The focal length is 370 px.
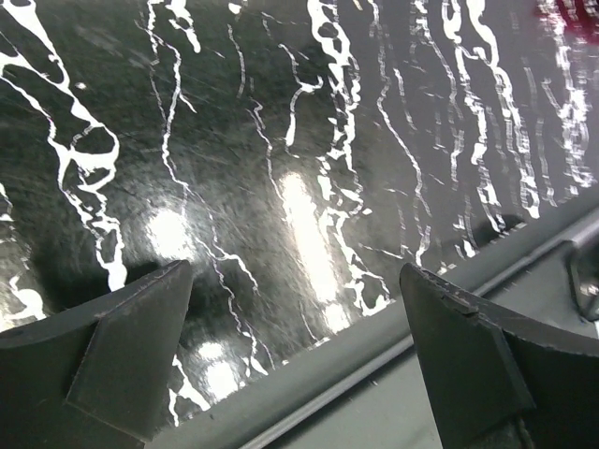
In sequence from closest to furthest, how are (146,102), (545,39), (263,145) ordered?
1. (146,102)
2. (263,145)
3. (545,39)

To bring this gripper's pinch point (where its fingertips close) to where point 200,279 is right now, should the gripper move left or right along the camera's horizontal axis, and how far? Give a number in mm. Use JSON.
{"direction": "left", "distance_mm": 48}

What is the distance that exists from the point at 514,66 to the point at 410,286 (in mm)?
303

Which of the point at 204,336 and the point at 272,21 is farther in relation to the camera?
the point at 272,21

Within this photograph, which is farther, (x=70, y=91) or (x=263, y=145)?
(x=263, y=145)

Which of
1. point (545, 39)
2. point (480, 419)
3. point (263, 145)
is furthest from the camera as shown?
point (545, 39)

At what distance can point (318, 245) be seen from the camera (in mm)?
219

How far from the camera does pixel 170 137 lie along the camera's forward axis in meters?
0.18

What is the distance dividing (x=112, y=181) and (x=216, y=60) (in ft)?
0.27

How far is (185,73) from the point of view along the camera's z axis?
0.18 metres

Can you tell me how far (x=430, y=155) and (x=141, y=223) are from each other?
207 millimetres

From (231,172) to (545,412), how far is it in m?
0.17

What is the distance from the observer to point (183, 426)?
0.19 meters

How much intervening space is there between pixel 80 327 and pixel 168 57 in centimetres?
14.7

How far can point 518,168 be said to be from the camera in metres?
0.33

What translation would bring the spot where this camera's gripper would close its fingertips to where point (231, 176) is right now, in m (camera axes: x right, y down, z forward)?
(-0.035, -0.047, 0.044)

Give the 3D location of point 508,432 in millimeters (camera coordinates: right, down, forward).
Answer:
(43, 42, 74)

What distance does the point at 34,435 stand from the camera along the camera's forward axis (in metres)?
0.07

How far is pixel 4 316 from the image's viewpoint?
0.470 feet

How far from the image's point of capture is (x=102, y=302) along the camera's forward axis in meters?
0.10

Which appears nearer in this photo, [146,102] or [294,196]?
[146,102]

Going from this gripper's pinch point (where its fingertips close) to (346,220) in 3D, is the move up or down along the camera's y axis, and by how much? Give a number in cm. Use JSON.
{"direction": "up", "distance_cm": 2.4}

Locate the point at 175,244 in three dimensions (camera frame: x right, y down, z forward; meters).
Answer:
(-0.061, 0.008, 0.178)

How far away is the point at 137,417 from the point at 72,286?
0.262 ft

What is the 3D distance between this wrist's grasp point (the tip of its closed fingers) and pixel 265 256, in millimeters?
55

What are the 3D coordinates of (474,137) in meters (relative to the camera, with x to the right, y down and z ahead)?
(0.144, -0.075, 0.301)

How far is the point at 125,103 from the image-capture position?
0.554 ft
